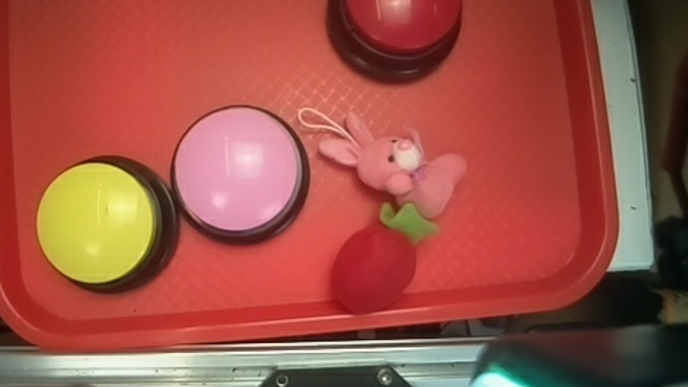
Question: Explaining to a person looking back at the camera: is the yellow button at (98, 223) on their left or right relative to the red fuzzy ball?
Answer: right

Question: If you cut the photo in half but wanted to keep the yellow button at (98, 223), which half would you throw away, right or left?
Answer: right

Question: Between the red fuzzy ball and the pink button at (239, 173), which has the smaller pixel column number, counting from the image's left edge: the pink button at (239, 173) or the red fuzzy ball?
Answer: the pink button

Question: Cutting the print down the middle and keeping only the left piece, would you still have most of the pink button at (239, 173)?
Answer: yes

